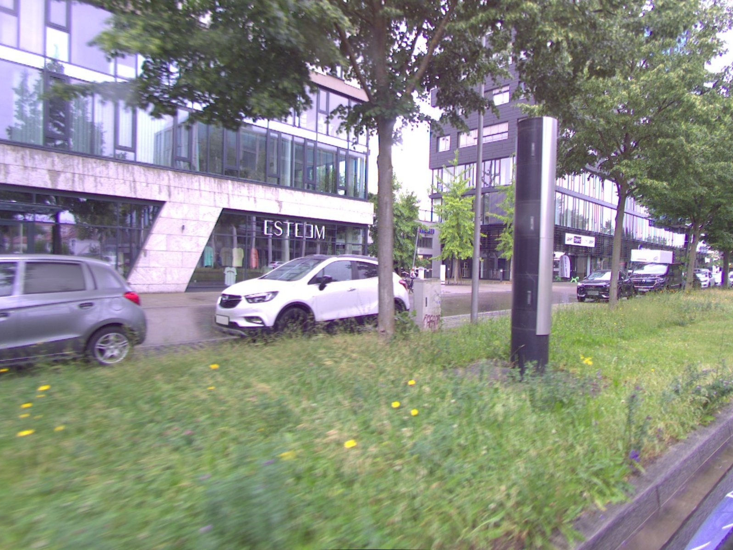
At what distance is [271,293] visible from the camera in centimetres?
771

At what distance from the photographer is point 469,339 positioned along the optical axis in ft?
24.8

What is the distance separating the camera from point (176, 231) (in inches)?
696

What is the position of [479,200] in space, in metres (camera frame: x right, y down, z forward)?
(2.54, -1.60, 10.13)

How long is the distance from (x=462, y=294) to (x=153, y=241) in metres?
13.9

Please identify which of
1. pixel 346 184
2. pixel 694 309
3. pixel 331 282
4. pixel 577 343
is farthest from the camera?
pixel 346 184

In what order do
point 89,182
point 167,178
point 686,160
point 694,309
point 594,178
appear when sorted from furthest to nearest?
1. point 167,178
2. point 89,182
3. point 594,178
4. point 694,309
5. point 686,160

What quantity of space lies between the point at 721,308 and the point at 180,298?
55.7 ft

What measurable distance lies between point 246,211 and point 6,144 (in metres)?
8.21

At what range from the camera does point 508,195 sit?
3747 centimetres

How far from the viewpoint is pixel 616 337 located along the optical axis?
26.8 ft

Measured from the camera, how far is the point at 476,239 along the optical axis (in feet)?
33.4

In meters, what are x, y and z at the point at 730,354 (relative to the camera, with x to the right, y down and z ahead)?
(5.62, 1.17, 6.92)

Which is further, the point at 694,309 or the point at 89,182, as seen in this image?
the point at 89,182

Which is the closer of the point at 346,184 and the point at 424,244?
the point at 346,184

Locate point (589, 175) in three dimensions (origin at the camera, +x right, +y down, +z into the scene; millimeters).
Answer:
(7155, -3081, 14404)

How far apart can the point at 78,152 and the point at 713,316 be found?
2047 centimetres

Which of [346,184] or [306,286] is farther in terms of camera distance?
[346,184]

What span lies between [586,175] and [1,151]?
18.2 metres

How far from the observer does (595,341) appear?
7626mm

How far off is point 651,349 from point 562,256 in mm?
37672

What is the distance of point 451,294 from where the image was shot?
71.2 ft

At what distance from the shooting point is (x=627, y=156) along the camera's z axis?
43.8 ft
